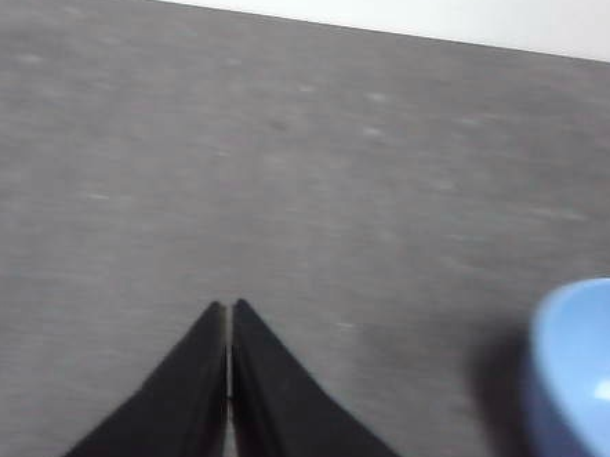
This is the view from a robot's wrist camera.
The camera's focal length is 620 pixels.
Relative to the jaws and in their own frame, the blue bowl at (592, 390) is 164 millimetres right, 123 millimetres down and 127 millimetres forward.
